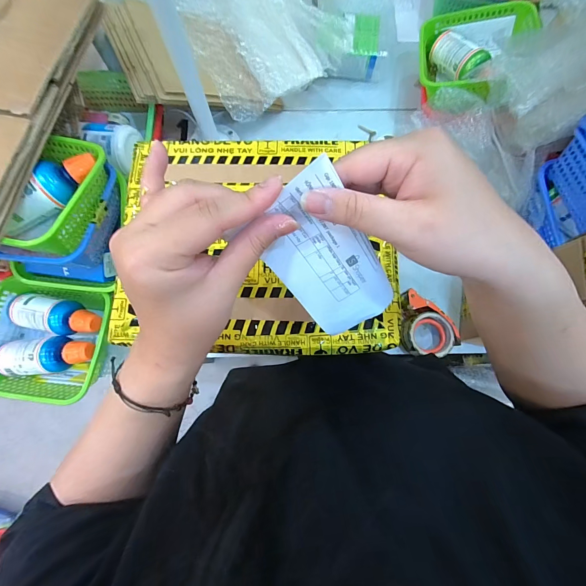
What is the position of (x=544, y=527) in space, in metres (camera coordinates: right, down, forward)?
(0.132, 0.123, 0.162)

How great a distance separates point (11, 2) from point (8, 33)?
0.216ft

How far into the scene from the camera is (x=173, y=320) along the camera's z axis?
0.18 metres

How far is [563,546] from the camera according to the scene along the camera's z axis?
0.15 m

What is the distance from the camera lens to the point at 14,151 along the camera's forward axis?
0.44 m

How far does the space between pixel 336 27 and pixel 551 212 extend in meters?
0.58

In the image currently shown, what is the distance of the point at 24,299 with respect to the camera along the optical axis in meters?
0.60

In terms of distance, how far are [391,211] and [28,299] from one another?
2.356ft

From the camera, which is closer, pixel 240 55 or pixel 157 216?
pixel 157 216

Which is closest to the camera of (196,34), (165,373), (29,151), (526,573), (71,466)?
(526,573)

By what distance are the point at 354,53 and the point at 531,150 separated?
1.464 ft

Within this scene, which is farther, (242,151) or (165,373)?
(242,151)

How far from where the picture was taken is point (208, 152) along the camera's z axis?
1.155ft

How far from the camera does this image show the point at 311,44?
2.238 ft

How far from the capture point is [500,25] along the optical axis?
26.51 inches

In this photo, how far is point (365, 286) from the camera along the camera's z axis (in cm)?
24.1

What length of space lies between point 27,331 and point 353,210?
0.75 m

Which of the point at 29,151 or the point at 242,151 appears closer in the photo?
the point at 242,151

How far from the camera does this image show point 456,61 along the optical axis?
0.66m

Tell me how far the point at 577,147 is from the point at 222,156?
2.006 ft

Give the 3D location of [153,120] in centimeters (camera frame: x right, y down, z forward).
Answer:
(-29.4, -36.2, 64.9)

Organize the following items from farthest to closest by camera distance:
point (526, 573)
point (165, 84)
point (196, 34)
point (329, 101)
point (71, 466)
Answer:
point (329, 101) → point (196, 34) → point (165, 84) → point (71, 466) → point (526, 573)

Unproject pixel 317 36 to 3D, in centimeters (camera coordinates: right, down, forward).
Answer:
(5.4, -57.0, 68.5)
